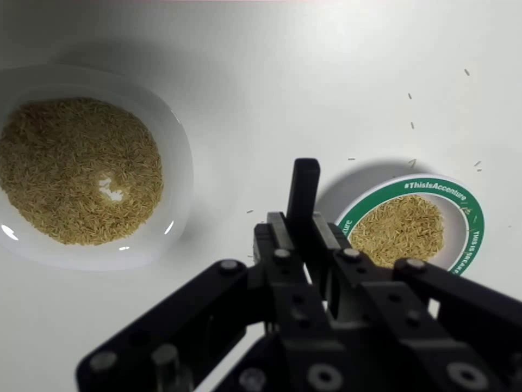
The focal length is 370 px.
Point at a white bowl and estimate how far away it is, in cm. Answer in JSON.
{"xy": [15, 86], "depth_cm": 33.9}
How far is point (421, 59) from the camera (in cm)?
34.8
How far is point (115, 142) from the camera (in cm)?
36.3
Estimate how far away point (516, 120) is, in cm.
37.9
